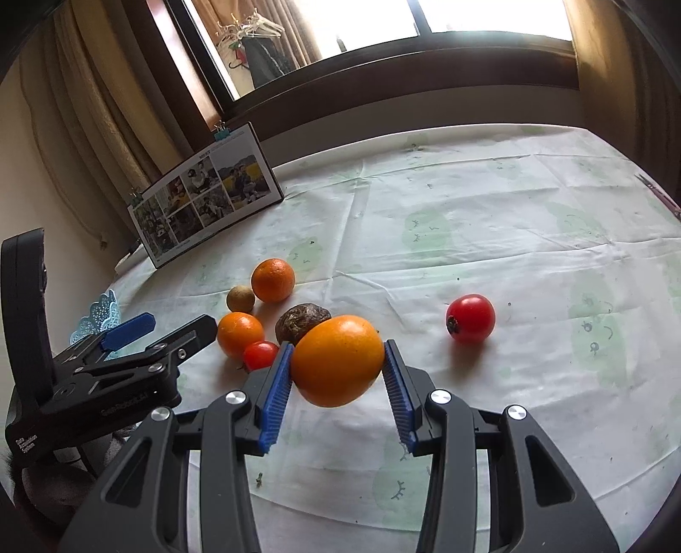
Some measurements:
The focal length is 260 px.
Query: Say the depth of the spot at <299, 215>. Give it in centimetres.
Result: ~32.7 centimetres
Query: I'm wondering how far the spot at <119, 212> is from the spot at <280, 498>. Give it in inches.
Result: ~43.0 inches
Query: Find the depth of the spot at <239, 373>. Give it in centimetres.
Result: ~18.1 centimetres
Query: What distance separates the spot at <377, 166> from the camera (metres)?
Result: ~0.353 metres
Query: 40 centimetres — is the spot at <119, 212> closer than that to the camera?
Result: no
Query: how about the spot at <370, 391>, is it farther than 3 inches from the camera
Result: yes
